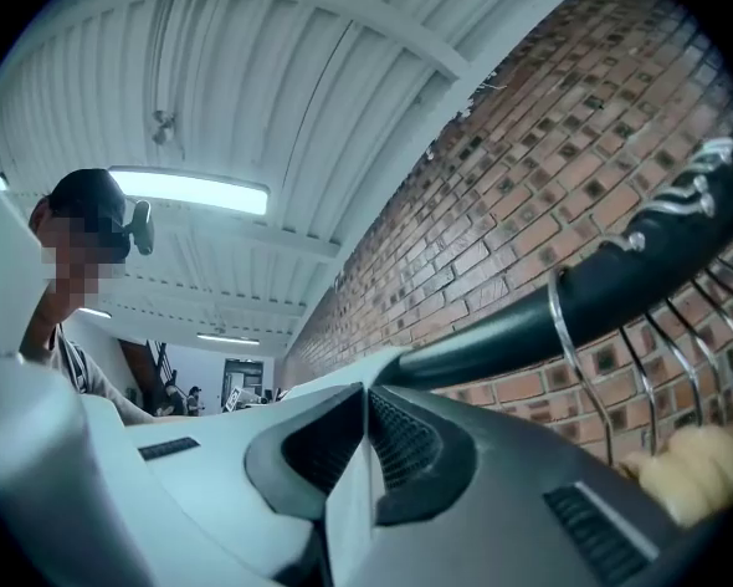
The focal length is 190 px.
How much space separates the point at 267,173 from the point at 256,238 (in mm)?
561

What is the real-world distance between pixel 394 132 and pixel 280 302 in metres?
2.671

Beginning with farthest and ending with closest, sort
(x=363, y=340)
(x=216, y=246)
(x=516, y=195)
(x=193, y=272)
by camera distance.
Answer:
(x=193, y=272) → (x=216, y=246) → (x=363, y=340) → (x=516, y=195)

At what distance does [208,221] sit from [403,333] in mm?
1774

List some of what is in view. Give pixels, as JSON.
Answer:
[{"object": "rail", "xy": [609, 287]}]

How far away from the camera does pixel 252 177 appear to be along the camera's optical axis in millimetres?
1140

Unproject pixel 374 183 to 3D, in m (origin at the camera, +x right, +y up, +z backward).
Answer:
(0.065, 0.861, -1.344)

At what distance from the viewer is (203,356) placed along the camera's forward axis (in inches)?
188.22

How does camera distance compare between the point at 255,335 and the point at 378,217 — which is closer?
the point at 378,217

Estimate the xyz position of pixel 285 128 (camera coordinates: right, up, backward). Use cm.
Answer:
(-51.4, 104.5, -90.3)

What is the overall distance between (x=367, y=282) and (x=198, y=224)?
152.4 centimetres

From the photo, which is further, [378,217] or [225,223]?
[225,223]

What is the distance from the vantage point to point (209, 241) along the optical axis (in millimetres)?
1572

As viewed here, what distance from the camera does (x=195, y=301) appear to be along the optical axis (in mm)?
2204

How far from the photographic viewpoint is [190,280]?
2.021 m

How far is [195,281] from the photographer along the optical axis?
2071 mm

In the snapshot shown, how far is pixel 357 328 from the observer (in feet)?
3.552

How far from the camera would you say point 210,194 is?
2.634 feet
